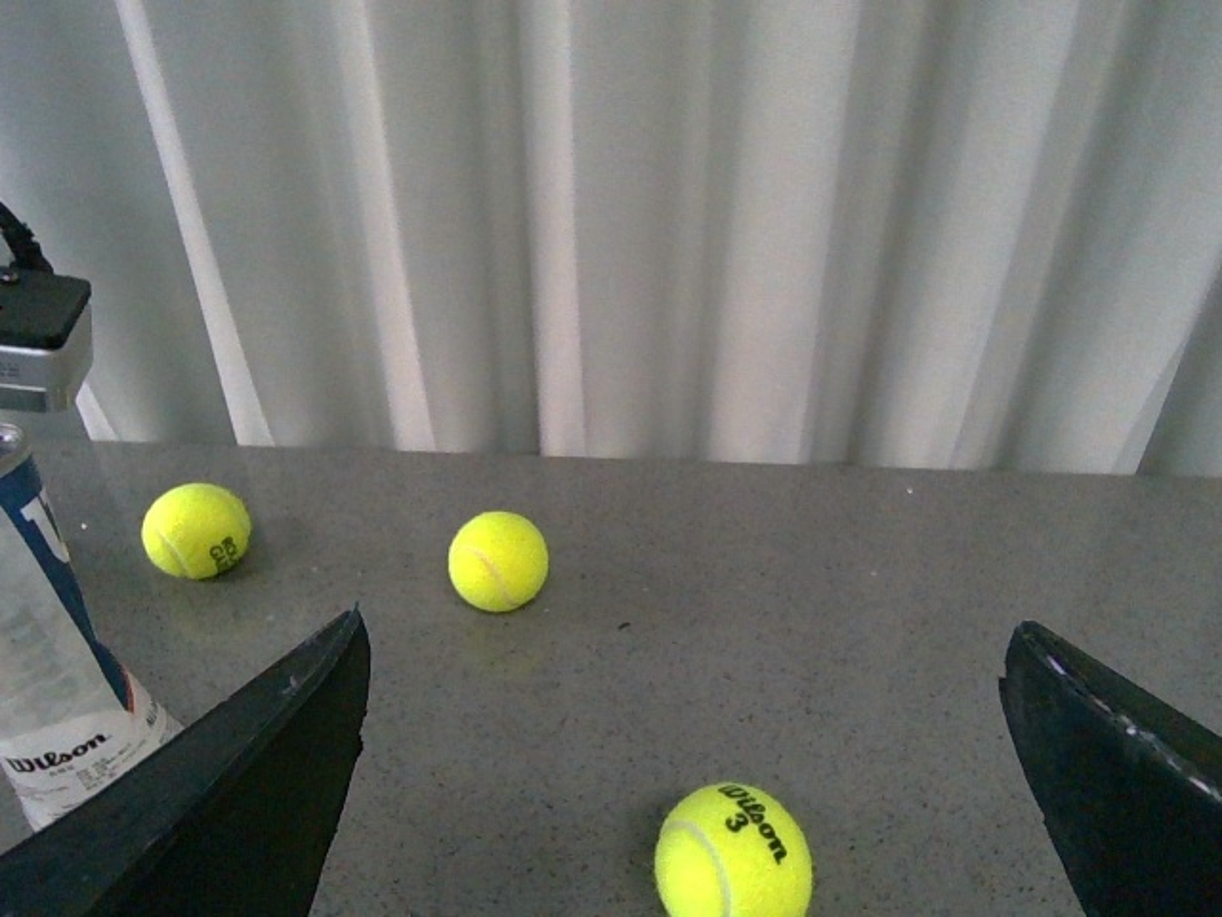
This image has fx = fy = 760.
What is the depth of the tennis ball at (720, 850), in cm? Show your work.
True size ≈ 6.4 cm
Opposite edges: (657, 850), (806, 850)
Size in pixels = 806 - 657 = 149 px
Distance = focal length * true size / size in pixels = 760 * 6.4 / 149 = 32.6 cm
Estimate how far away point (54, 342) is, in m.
0.259
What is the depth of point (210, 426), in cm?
78.2
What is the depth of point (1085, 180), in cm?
60.5
